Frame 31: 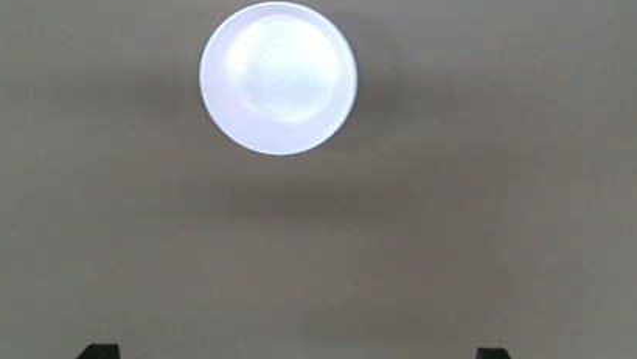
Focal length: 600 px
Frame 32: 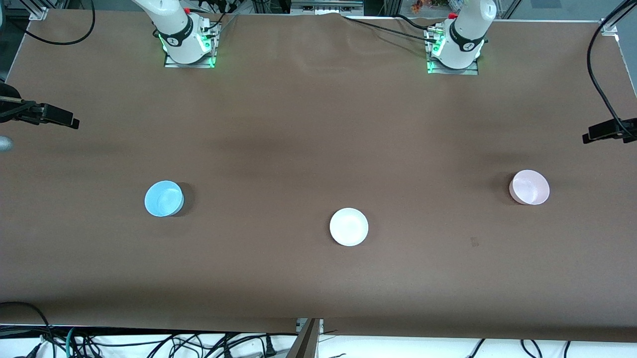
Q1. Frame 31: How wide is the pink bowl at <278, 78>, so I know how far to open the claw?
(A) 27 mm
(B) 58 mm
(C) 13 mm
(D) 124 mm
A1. D

